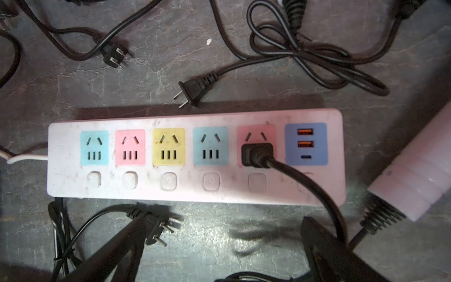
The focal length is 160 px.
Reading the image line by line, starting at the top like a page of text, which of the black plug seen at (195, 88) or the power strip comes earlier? the black plug
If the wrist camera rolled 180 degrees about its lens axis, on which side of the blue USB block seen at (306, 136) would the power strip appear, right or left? right
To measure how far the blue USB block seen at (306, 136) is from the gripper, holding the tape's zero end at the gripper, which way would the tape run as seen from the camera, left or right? right
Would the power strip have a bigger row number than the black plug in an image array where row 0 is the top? yes
